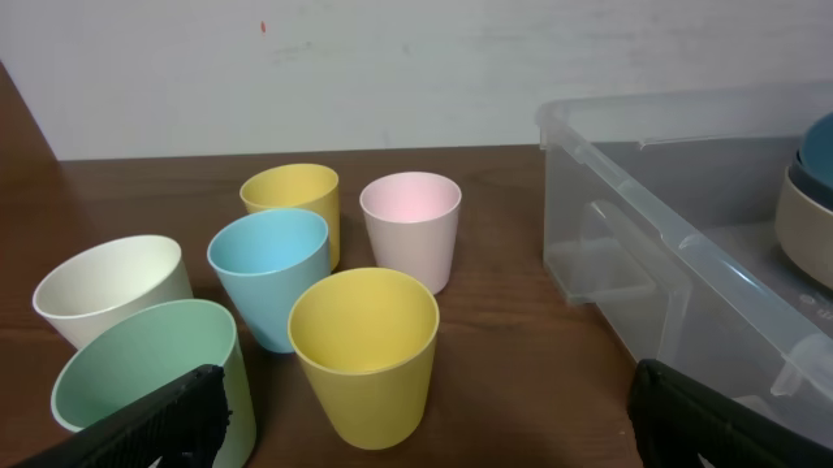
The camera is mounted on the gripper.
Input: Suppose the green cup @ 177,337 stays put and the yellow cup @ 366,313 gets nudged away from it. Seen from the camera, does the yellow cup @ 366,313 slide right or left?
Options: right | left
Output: right
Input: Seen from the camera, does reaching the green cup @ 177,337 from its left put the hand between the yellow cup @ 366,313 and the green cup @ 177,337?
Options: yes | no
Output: no
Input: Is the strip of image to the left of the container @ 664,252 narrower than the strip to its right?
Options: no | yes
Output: no
